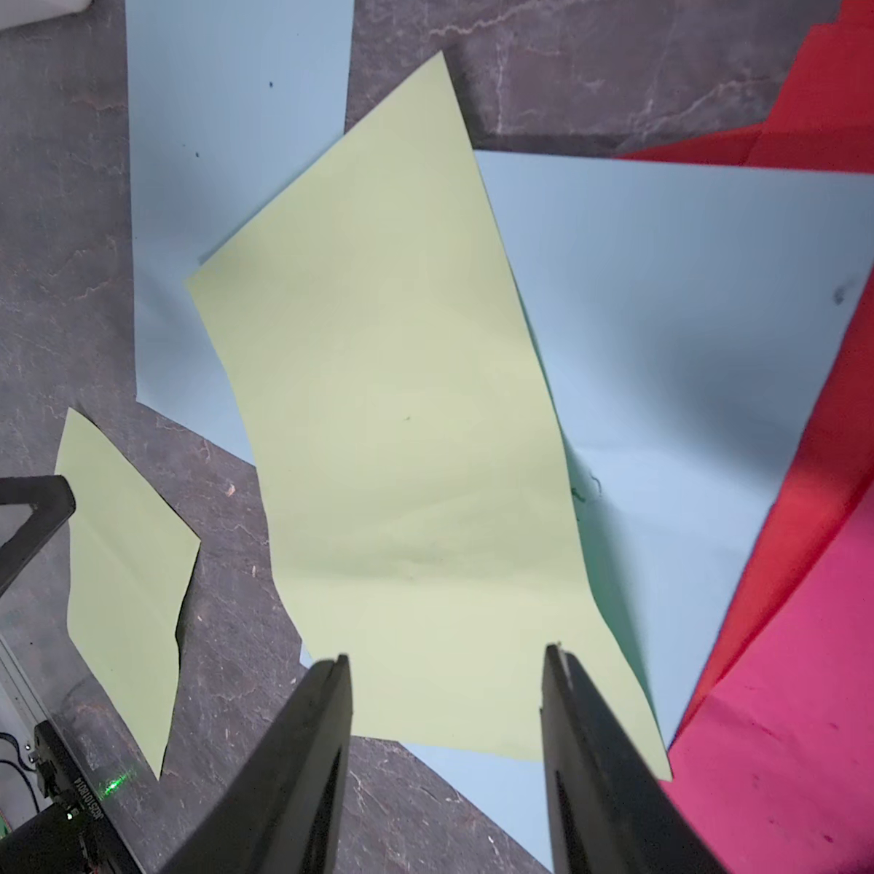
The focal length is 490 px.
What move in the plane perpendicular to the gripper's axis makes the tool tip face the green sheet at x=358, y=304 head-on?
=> It needs 31 mm to the left and 43 mm up.
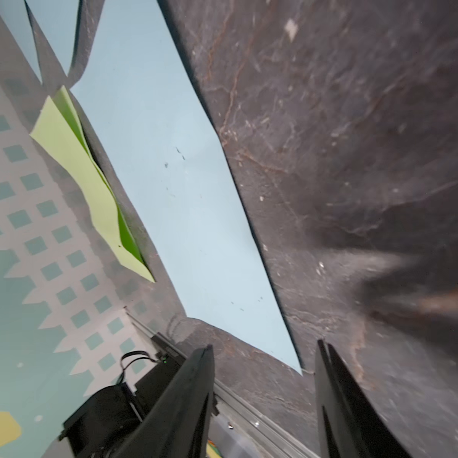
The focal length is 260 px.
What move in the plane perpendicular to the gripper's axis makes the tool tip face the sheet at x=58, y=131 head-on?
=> It needs 224 mm to the left and 45 mm up.
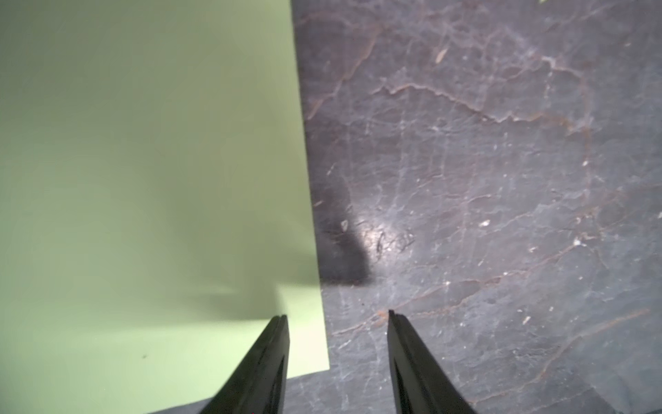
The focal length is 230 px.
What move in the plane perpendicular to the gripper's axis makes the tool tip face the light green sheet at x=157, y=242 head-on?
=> It needs 60 mm to the left and 41 mm up.
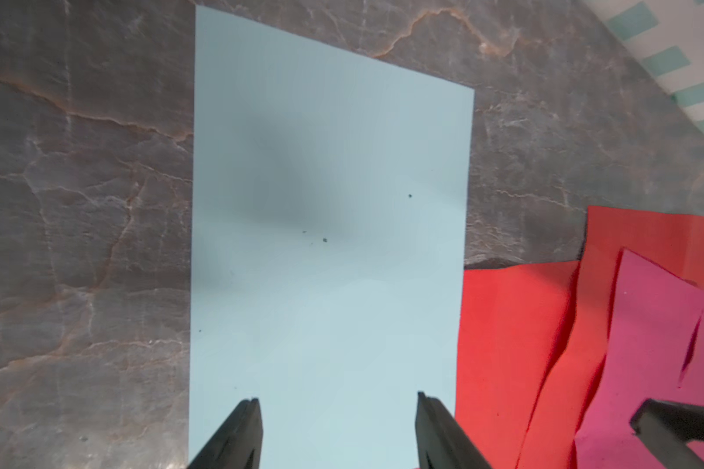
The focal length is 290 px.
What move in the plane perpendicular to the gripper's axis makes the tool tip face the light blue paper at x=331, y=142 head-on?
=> It needs 1 mm to the left and 69 mm up.
